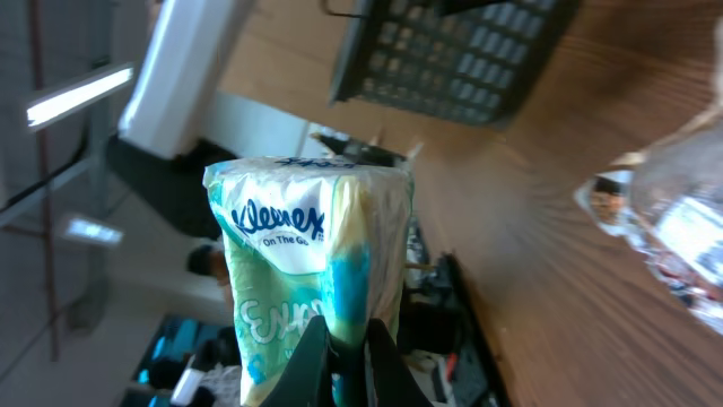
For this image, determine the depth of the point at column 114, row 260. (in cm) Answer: 446.6cm
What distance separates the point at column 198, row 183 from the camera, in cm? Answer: 34.8cm
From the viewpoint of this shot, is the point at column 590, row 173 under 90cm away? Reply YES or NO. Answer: YES
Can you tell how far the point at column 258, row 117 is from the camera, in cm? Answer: 463.4cm
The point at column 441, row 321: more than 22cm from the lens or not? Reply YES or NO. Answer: YES
